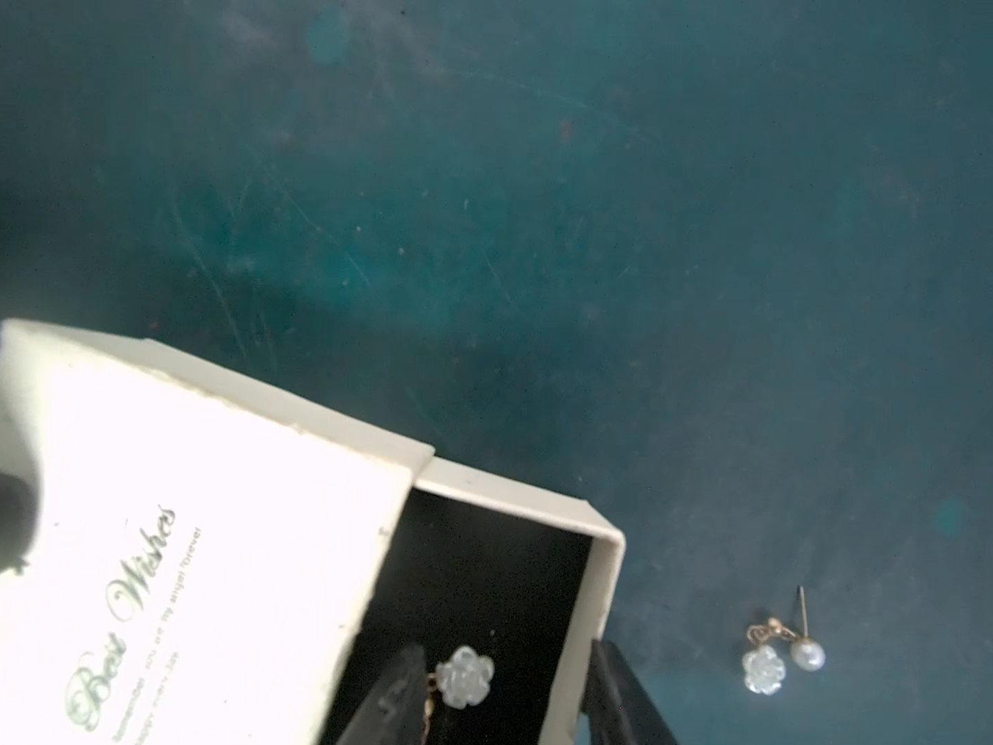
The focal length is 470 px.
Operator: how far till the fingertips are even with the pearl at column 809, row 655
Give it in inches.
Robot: 1.0 inches
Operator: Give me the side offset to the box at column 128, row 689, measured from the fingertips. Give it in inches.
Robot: left by 2.6 inches
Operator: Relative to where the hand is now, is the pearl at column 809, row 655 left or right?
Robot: right
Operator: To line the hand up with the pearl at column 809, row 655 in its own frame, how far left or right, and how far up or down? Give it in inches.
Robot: right by 3.5 inches; down by 1.0 inches
